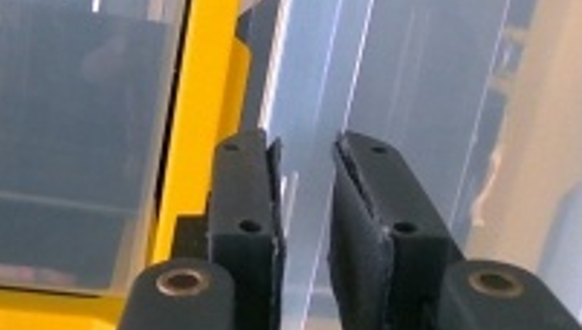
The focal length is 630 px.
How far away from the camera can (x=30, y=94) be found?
0.531 ft

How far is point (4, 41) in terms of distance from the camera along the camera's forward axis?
15.7 cm

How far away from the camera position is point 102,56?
16.3 centimetres

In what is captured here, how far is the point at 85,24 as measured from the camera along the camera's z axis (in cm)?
15.9

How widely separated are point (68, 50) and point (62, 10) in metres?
0.011

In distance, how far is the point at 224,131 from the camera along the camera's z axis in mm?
169

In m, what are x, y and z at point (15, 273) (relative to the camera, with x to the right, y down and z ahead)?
(-0.079, 0.031, 0.174)

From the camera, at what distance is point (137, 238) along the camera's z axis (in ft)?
0.585

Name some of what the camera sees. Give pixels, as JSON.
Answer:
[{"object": "drawer", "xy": [505, 47]}]

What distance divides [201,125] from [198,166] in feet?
0.037

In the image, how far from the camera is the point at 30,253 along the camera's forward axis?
17.4 cm

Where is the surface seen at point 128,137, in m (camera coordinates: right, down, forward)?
(-0.045, -0.008, 0.170)

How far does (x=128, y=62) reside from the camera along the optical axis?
0.164 meters
